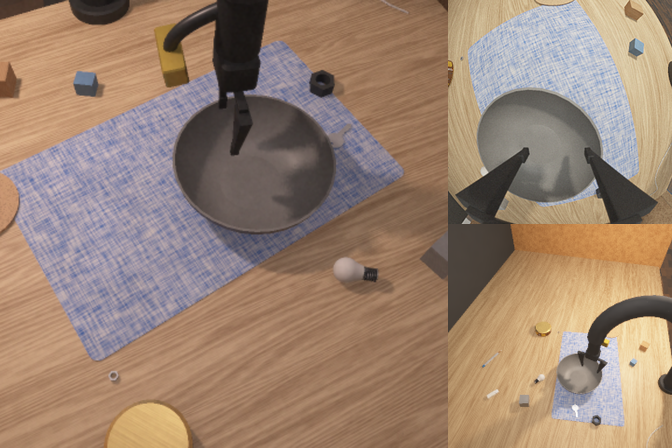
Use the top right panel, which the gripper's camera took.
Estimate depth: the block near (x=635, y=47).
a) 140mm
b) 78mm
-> a) 140mm
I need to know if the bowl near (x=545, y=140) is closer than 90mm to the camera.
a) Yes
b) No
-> b) No
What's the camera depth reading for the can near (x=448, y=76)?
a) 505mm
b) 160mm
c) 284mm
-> b) 160mm
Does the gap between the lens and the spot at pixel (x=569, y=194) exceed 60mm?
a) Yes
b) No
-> a) Yes
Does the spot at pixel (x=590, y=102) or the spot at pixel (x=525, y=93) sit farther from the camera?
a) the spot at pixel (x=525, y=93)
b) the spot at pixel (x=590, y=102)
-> b) the spot at pixel (x=590, y=102)
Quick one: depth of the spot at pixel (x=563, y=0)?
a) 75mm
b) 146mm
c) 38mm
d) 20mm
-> b) 146mm
